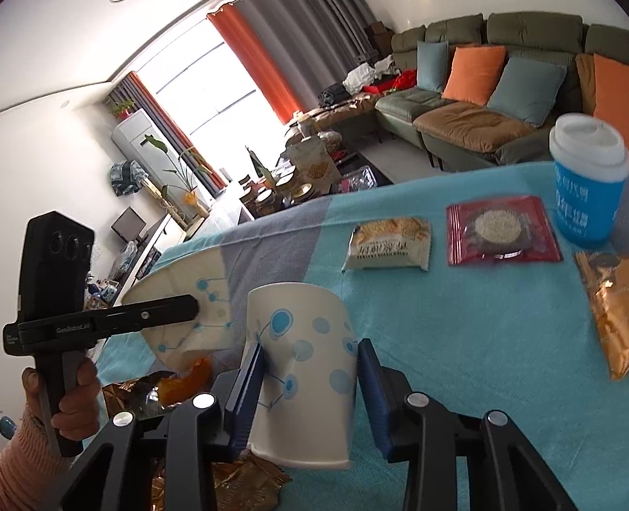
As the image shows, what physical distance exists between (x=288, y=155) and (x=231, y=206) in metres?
2.014

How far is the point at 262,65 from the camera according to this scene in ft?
8.524

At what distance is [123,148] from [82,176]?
778 mm

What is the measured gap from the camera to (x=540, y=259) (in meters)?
0.125

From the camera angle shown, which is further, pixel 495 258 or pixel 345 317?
pixel 495 258

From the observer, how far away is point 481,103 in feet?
3.365

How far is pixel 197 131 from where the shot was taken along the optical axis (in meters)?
3.193

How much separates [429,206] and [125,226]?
2.826 m

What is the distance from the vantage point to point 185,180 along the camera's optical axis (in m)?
2.941

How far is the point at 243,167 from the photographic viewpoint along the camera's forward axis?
3564mm

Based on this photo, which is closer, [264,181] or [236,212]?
[264,181]

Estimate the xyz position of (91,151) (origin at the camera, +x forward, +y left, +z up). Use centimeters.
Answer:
(212.9, 239.5, 121.7)

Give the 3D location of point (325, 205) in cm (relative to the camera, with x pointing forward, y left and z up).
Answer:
(27.3, -1.1, 5.0)

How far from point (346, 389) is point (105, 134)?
3.755 m

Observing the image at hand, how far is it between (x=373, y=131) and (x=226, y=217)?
161.1 centimetres

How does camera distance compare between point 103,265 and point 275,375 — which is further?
point 103,265

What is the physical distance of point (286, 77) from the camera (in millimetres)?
2731

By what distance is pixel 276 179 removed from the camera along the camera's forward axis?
1.035 m

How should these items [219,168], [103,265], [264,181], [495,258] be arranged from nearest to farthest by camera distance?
[495,258] → [264,181] → [103,265] → [219,168]

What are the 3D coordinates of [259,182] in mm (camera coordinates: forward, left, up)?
(1147, 233, 315)

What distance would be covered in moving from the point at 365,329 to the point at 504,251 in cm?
10.1

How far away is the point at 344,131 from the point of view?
6.562 ft

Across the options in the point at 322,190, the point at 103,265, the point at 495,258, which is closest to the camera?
the point at 495,258
